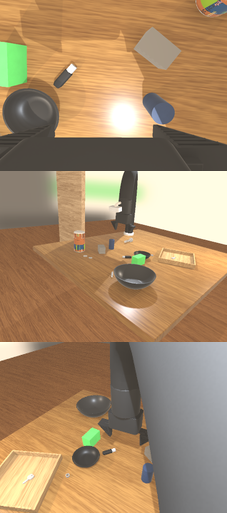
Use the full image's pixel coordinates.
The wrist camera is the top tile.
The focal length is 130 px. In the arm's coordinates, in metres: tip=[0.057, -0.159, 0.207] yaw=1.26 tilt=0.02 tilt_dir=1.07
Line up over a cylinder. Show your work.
Cylinder: pixel (158, 108)
Going straight down, the gripper lands at: (108, 94)
Gap right in the image ≈ 0.079 m
Gap up in the image ≈ -0.006 m
Image right, in the arm's axes = (cos(yaw), sin(yaw)) = (cos(1.26), sin(1.26)) = (0.306, 0.952)
Image up, in the arm's axes = (-sin(yaw), cos(yaw)) = (-0.952, 0.306)
Move = gap right × image right + gap up × image up = 0.079 × (0.306, 0.952) + (-0.006) × (-0.952, 0.306) = (0.030, 0.073) m
Target = tip + move = (0.057, -0.159) + (0.030, 0.073) = (0.087, -0.086) m
Length of the move = √(0.030² + 0.073²) = 0.079 m
Lined up already (within 0.02 m)? 0.079 ≥ 0.02, so no
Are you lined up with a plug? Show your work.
Plug: pixel (64, 76)
Going straight down, the gripper lands at: (108, 94)
Gap right in the image ≈ -0.078 m
Gap up in the image ≈ 0.038 m
Image right, in the arm's axes = (cos(yaw), sin(yaw)) = (cos(1.26), sin(1.26)) = (0.306, 0.952)
Image up, in the arm's axes = (-sin(yaw), cos(yaw)) = (-0.952, 0.306)
Move = gap right × image right + gap up × image up = -0.078 × (0.306, 0.952) + 0.038 × (-0.952, 0.306) = (-0.060, -0.063) m
Target = tip + move = (0.057, -0.159) + (-0.060, -0.063) = (-0.003, -0.222) m
Length of the move = √((-0.060)² + (-0.063)²) = 0.087 m
Lined up (within 0.02 m)? 0.087 ≥ 0.02, so no
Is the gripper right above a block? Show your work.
Block: pixel (157, 49)
Going straight down, the gripper lands at: (108, 94)
Gap right in the image ≈ 0.079 m
Gap up in the image ≈ 0.083 m
Image right, in the arm's axes = (cos(yaw), sin(yaw)) = (cos(1.26), sin(1.26)) = (0.306, 0.952)
Image up, in the arm's axes = (-sin(yaw), cos(yaw)) = (-0.952, 0.306)
Move = gap right × image right + gap up × image up = 0.079 × (0.306, 0.952) + 0.083 × (-0.952, 0.306) = (-0.055, 0.101) m
Target = tip + move = (0.057, -0.159) + (-0.055, 0.101) = (0.002, -0.058) m
Length of the move = √((-0.055)² + 0.101²) = 0.115 m
Lined up (within 0.02 m)? 0.115 ≥ 0.02, so no
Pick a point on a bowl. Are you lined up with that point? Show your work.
Bowl: pixel (29, 110)
Going straight down, the gripper lands at: (108, 94)
Gap right in the image ≈ -0.155 m
Gap up in the image ≈ -0.031 m
Image right, in the arm's axes = (cos(yaw), sin(yaw)) = (cos(1.26), sin(1.26)) = (0.306, 0.952)
Image up, in the arm's axes = (-sin(yaw), cos(yaw)) = (-0.952, 0.306)
Move = gap right × image right + gap up × image up = -0.155 × (0.306, 0.952) + (-0.031) × (-0.952, 0.306) = (-0.018, -0.157) m
Target = tip + move = (0.057, -0.159) + (-0.018, -0.157) = (0.039, -0.316) m
Length of the move = √((-0.018)² + (-0.157)²) = 0.158 m
Lined up (within 0.02 m)? 0.158 ≥ 0.02, so no
